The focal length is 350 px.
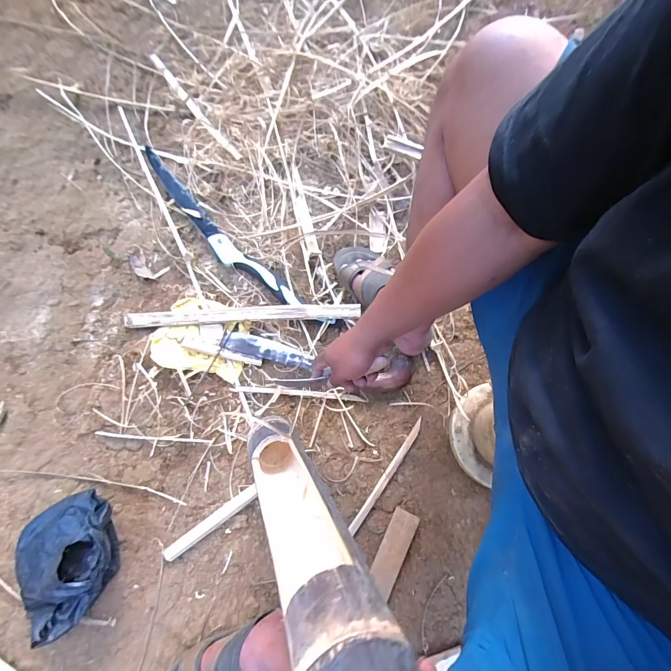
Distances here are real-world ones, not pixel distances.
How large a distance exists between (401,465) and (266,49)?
1019 millimetres

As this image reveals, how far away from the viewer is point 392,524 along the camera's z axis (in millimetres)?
610

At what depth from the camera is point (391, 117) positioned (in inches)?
33.15

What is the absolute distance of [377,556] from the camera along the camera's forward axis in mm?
601

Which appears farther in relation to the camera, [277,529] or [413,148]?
[413,148]

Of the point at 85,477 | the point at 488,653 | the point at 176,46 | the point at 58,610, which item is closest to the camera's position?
the point at 488,653

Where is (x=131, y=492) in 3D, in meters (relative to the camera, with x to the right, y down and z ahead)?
(-0.379, 0.296, 0.664)

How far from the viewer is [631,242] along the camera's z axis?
0.177m

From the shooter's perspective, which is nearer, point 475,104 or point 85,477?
point 475,104

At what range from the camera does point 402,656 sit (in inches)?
9.45

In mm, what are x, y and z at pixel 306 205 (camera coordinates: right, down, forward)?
(-63, -288, 806)

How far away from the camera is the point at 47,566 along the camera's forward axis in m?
0.558

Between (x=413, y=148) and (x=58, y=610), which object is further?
(x=413, y=148)

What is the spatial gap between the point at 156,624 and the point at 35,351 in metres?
0.572

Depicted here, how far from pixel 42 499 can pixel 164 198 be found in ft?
2.147

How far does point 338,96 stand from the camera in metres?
0.824

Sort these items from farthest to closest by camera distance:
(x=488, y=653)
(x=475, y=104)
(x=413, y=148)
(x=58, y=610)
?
(x=413, y=148), (x=58, y=610), (x=475, y=104), (x=488, y=653)

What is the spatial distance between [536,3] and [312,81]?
698 mm

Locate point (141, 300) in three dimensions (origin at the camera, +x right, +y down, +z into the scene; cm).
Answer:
(-41.5, -7.2, 78.5)

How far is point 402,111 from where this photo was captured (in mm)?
847

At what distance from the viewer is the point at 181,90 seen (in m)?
0.919

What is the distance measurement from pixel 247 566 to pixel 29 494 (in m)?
0.432

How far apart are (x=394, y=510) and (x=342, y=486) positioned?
10.5 centimetres
